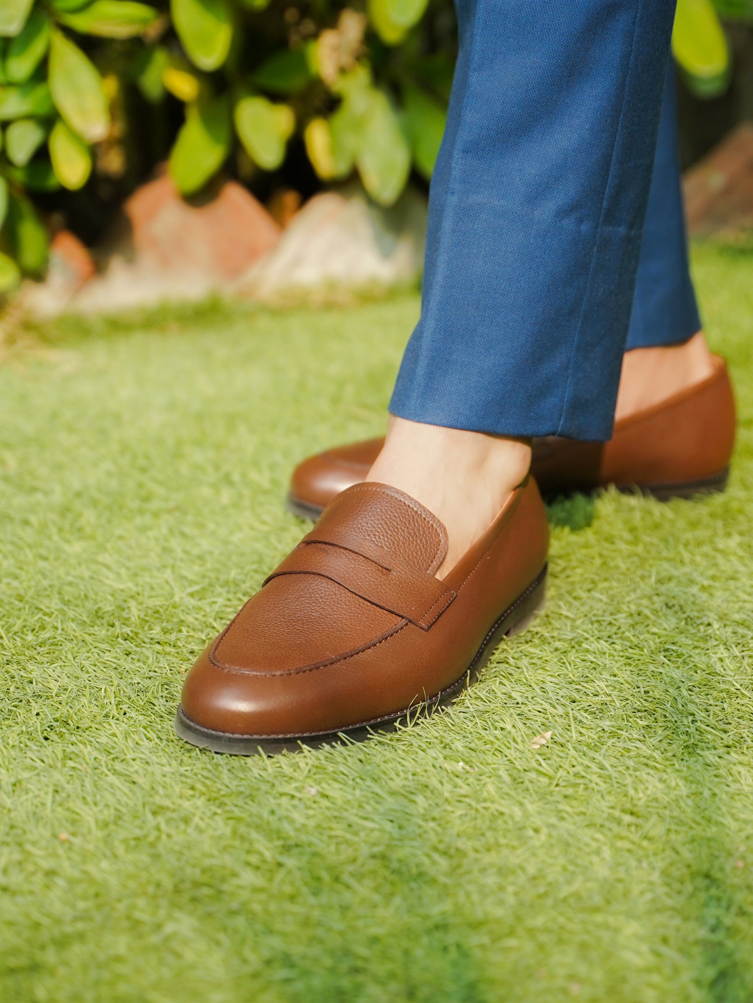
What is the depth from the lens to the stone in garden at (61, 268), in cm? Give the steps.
Edges: (80, 241), (37, 315)
Real size across the view: about 16.0 cm
Size in the image = sqrt((80 - 37)^2 + (315 - 241)^2) = 86 px
Focal length: about 1040 px
Depth = focal length * real size / size in the image = 1040 * 16.0 / 86 = 193.5 cm
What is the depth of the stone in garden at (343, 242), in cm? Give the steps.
Edges: (241, 278), (423, 262)
Real size across the view: about 36.6 cm
Size in the image = sqrt((423 - 241)^2 + (278 - 262)^2) = 183 px
Depth = focal length * real size / size in the image = 1040 * 36.6 / 183 = 208.0 cm
